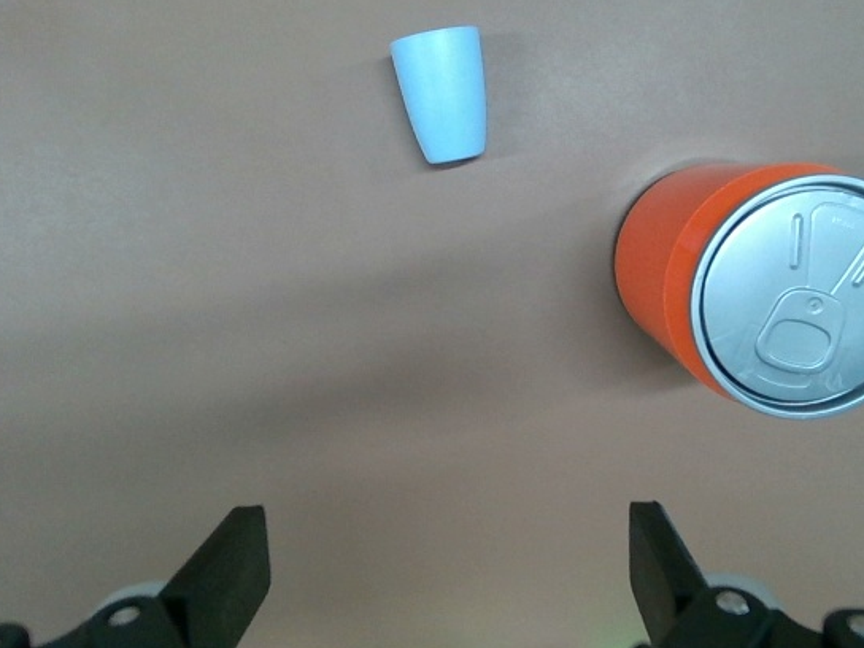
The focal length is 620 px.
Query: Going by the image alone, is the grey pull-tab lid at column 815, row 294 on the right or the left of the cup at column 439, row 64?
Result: Right
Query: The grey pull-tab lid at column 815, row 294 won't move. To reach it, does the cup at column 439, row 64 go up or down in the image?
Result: Down
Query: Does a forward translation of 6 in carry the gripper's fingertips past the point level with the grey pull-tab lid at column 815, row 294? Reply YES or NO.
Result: NO
